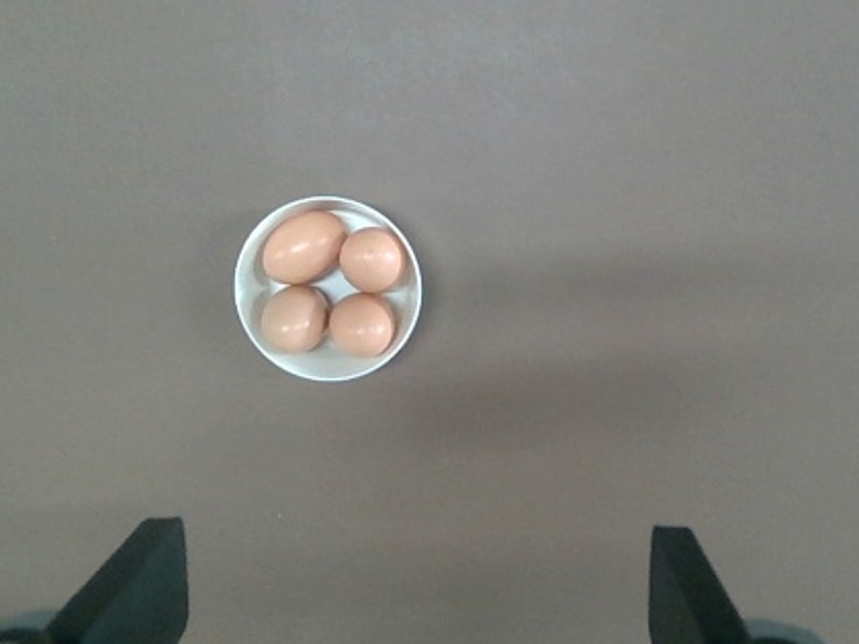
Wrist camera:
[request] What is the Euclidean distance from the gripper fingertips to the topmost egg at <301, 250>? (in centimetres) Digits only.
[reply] 37
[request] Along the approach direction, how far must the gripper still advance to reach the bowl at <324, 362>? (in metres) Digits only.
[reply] 0.35
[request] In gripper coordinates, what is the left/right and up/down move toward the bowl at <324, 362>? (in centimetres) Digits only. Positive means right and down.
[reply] -9, 5
